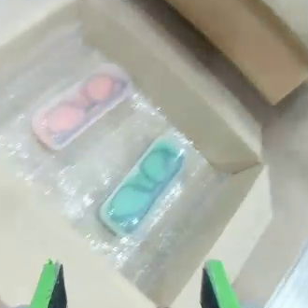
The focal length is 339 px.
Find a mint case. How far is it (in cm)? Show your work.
Pixel: (145, 186)
Edges: (128, 174), (158, 198)
Span in the image = sqrt((158 - 128)^2 + (198 - 174)^2) = 38 px
Actual span ≈ 5.5 cm
Depth = focal length * actual span / span in the image = 339 * 5.5 / 38 = 49.1 cm
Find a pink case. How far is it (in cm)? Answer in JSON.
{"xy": [79, 110], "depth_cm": 48.9}
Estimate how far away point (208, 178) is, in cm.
53.4
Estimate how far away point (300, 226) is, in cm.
57.8
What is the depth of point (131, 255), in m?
0.47
